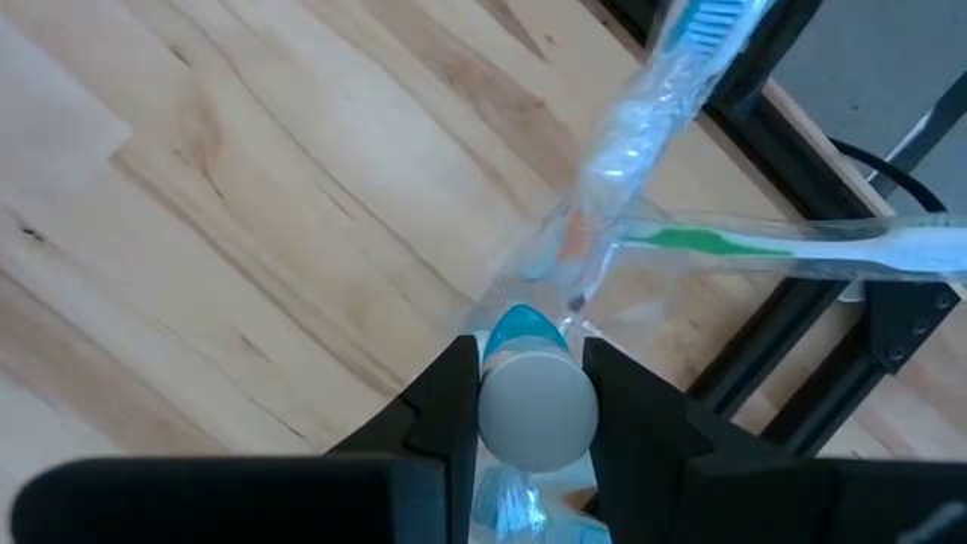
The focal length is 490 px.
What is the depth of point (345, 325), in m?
0.269
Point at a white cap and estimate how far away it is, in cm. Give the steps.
Position in the image: (538, 399)
Edges: (537, 349), (537, 470)
Size in pixels = 470 - 349 = 121 px
Real size ≈ 2.2 cm
Depth = focal length · real size / size in pixels = 490 · 2.2 / 121 = 8.9 cm
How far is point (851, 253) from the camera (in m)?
0.153
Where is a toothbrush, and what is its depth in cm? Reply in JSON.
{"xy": [922, 244], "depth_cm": 13.9}
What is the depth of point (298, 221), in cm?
26.4
